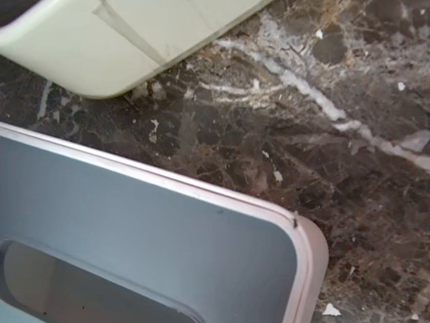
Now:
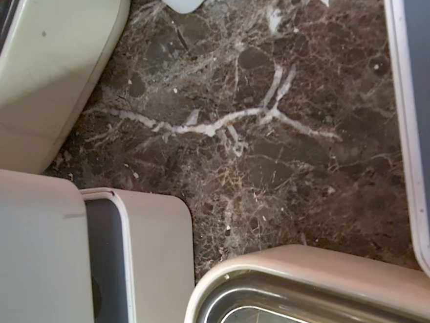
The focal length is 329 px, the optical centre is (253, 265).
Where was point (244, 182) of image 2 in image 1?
out of view
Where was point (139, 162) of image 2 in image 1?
[290, 159]
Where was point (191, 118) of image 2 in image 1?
[413, 140]
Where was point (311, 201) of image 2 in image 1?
out of view
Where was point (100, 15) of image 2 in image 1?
out of view
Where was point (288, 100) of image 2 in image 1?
out of view
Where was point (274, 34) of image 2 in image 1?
out of view
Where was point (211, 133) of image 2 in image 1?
out of view
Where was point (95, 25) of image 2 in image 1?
out of view
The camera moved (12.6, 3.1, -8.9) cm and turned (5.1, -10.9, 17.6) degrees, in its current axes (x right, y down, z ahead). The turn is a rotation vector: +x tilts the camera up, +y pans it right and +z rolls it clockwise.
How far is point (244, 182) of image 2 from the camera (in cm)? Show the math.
Match in image 1: out of view, so can't triangulate
Depth by eye ~ 21.6 cm
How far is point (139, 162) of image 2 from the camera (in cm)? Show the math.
Match in image 1: (290, 159)
Lens distortion: small, but non-square pixels can throw off triangulation
Depth by eye ~ 25.6 cm
